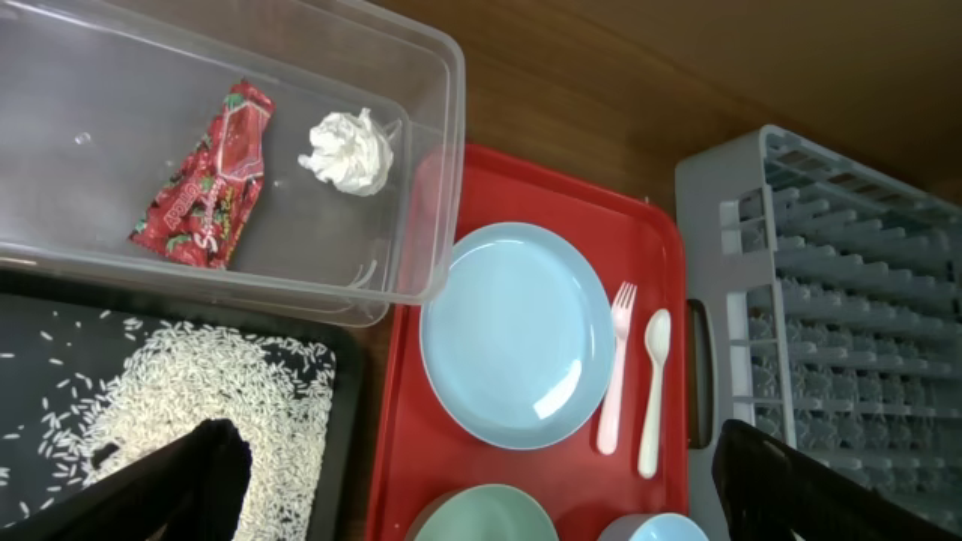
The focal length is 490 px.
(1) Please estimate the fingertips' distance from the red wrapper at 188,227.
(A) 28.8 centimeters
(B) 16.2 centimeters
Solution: (A) 28.8 centimeters
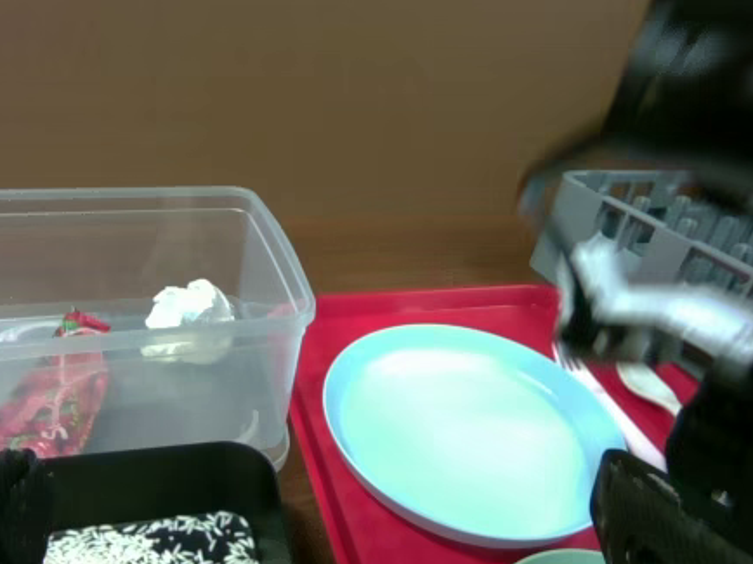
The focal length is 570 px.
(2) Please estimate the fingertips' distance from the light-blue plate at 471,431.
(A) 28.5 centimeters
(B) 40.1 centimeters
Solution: (A) 28.5 centimeters
